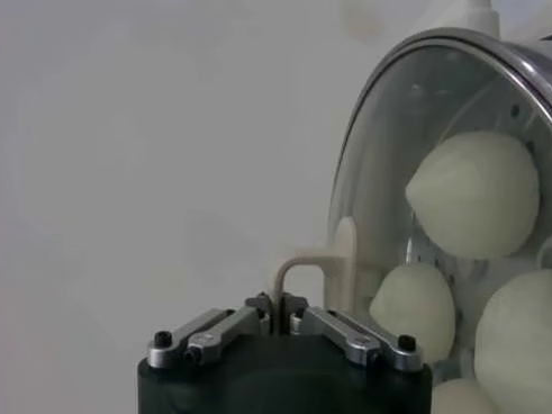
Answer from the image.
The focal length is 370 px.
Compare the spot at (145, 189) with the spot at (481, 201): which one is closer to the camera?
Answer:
the spot at (481, 201)
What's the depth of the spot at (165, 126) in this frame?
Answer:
450 mm
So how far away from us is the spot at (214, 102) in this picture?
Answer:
453 mm
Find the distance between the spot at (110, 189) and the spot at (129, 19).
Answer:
206 mm
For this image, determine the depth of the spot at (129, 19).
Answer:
437 mm
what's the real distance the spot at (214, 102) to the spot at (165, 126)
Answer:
66 mm
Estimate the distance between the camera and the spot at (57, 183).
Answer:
439 mm
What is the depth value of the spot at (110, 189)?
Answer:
447 mm
